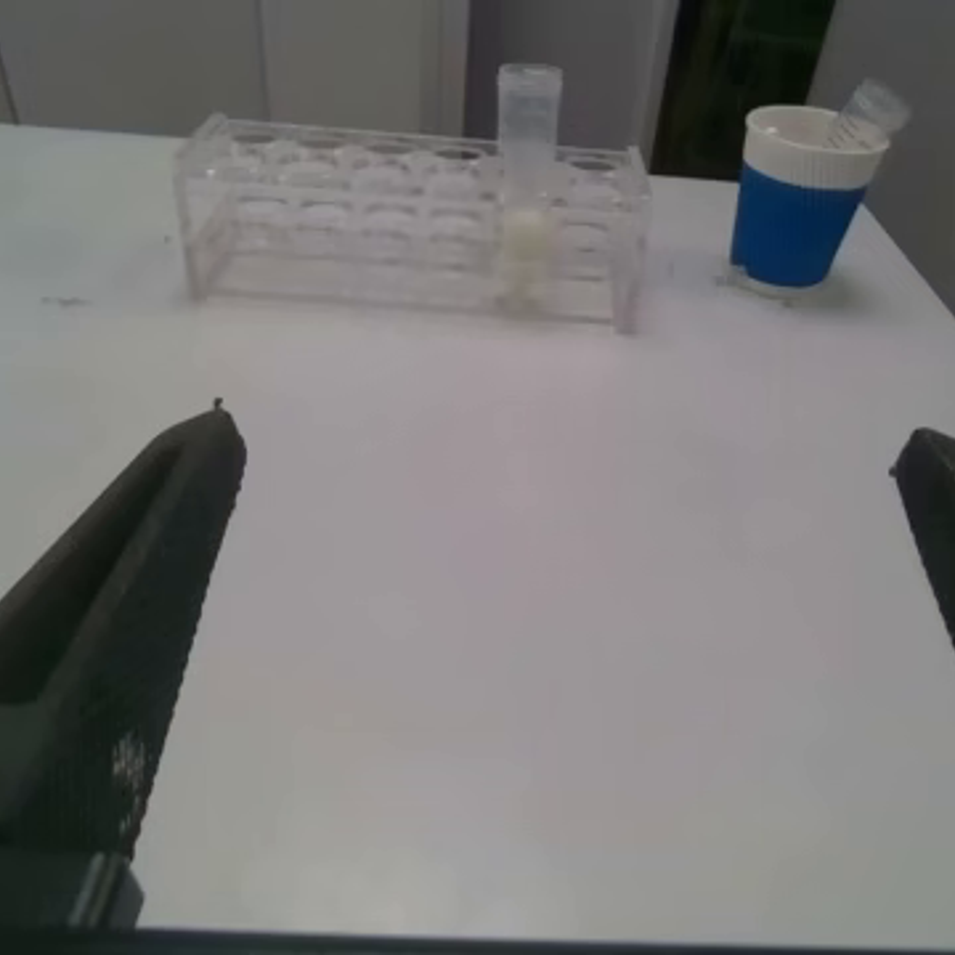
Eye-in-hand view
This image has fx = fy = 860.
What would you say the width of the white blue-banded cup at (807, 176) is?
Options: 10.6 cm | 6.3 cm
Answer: 6.3 cm
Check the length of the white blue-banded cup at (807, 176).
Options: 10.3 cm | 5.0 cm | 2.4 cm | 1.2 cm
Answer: 10.3 cm
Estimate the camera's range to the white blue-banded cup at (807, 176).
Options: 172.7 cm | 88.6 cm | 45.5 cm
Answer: 45.5 cm
